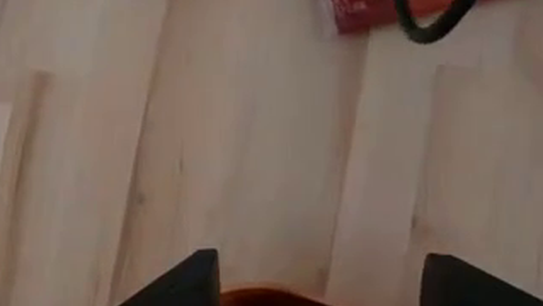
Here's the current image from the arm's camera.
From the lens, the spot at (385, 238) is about 35.0 centimetres away.
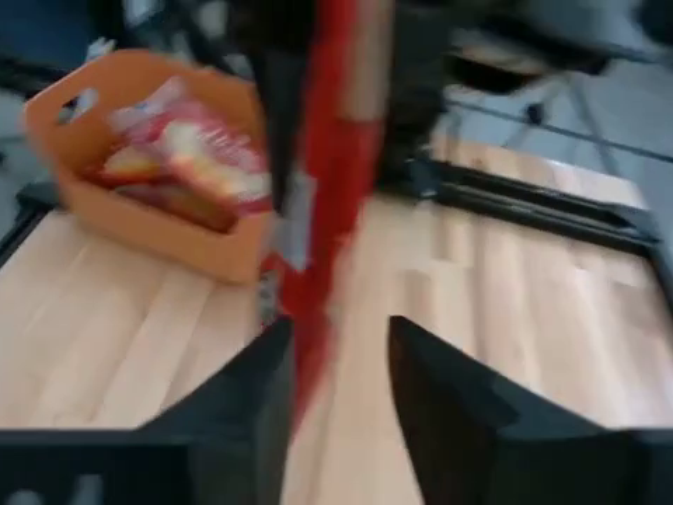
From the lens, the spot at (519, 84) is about 20.0 centimetres away.
